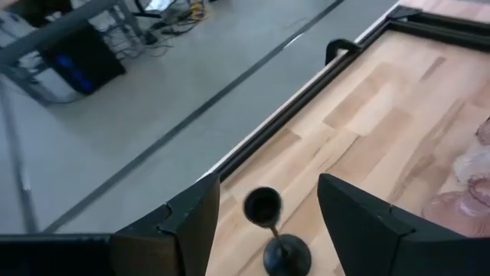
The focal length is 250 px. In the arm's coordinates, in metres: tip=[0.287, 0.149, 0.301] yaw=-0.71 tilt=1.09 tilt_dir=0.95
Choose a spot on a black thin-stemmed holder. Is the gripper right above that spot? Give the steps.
Black thin-stemmed holder: at (286, 251)
Spot straight below the gripper: below the picture
Gap right in the picture ≈ -0.003 m
Gap up in the picture ≈ 0.058 m
Picture right, in the arm's axes = (cos(yaw), sin(yaw)) = (cos(-0.71), sin(-0.71)) = (0.758, -0.652)
Picture up, in the arm's axes = (-sin(yaw), cos(yaw)) = (0.652, 0.758)
Move = gap right × picture right + gap up × picture up = -0.003 × (0.758, -0.652) + 0.058 × (0.652, 0.758) = (0.036, 0.046) m
Target = tip + move = (0.287, 0.149) + (0.036, 0.046) = (0.323, 0.195) m
Distance to move = √(0.036² + 0.046²) = 0.058 m
Lined up (within 0.02 m)? 0.058 ≥ 0.02, so no
